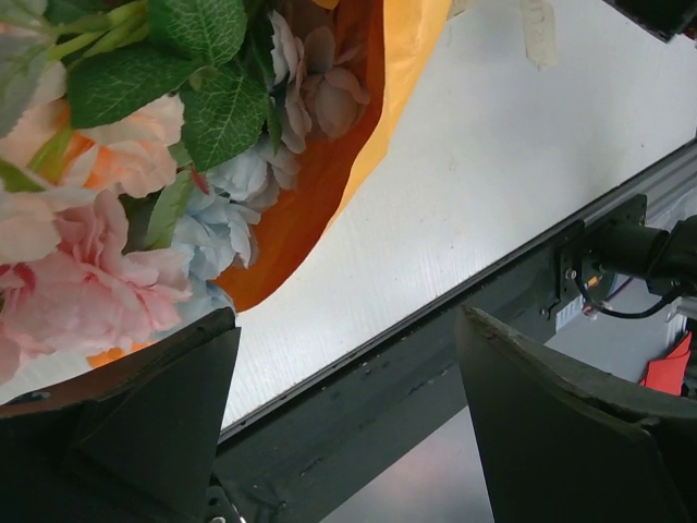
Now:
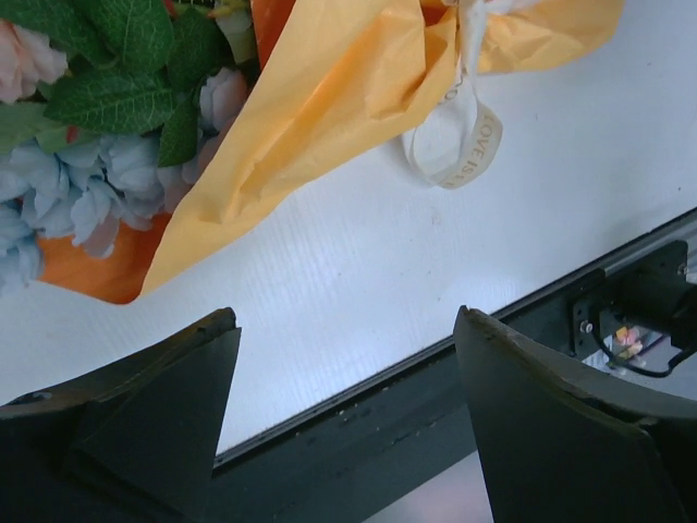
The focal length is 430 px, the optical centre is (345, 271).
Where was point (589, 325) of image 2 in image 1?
[573, 272]
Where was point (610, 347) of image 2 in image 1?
[587, 291]
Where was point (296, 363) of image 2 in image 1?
[324, 314]
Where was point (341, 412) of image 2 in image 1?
[364, 364]
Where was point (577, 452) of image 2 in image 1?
on the gripper
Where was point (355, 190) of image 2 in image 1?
hidden
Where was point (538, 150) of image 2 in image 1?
[538, 101]
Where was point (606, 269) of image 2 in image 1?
[585, 220]
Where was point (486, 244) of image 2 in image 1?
[493, 192]
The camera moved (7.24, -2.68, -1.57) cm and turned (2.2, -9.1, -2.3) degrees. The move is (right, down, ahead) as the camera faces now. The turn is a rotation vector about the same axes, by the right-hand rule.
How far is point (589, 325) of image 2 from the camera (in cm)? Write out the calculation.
Match in image 1: (573, 272)
Lens distortion: small
Corrected for the turn = (573, 272) rotated by (-2.2, 9.1, 2.3) degrees = (669, 301)
Shift in x = 669 - 589 = 80 px
Pixels from centre = 669 - 345 = 324 px
Depth = (focal length * move right - pixels from centre * move ahead) / shift = (430 * 7.24 - 324 * (-1.57)) / 80 = (3113.2 - (-508.68)) / 80 = 3621.88 / 80 = 45.3 cm
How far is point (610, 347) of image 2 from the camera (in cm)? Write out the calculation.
Match in image 1: (587, 291)
Lens distortion: small
Corrected for the turn = (587, 291) rotated by (-2.2, 9.1, 2.3) degrees = (686, 323)
Shift in x = 686 - 610 = 76 px
Pixels from centre = 686 - 345 = 341 px
Depth = (focal length * move right - pixels from centre * move ahead) / shift = (430 * 7.24 - 341 * (-1.57)) / 76 = (3113.2 - (-535.37)) / 76 = 3648.57 / 76 = 48.0 cm
